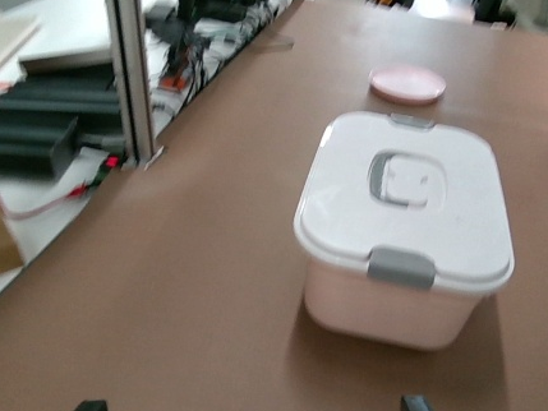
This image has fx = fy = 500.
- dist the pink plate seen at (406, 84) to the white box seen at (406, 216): 74.2cm
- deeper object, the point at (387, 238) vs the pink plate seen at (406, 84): The pink plate seen at (406, 84)
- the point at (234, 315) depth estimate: 62.0cm
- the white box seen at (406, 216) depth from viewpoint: 54.1cm
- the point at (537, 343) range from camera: 60.2cm
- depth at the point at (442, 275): 47.5cm
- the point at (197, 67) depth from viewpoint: 116.7cm
